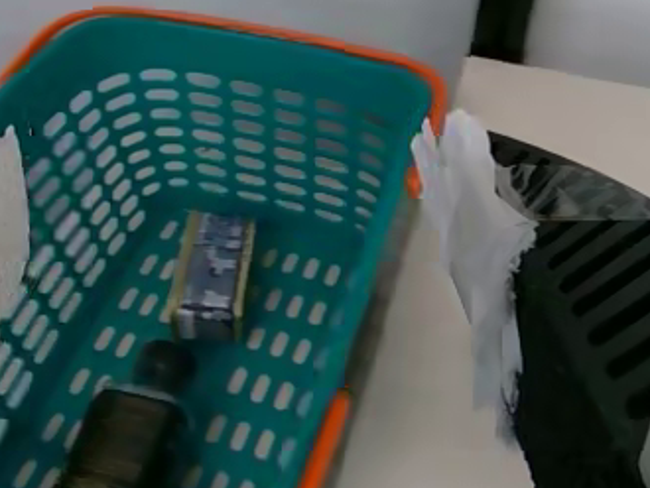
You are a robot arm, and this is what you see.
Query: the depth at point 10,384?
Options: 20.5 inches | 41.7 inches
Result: 20.5 inches
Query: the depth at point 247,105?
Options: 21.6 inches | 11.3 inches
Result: 21.6 inches
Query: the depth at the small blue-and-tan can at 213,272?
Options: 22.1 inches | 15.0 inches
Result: 22.1 inches
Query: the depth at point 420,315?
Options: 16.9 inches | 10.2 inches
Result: 16.9 inches
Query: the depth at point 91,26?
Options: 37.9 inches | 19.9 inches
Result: 19.9 inches
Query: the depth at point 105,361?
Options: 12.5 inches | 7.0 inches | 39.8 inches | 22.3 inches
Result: 22.3 inches
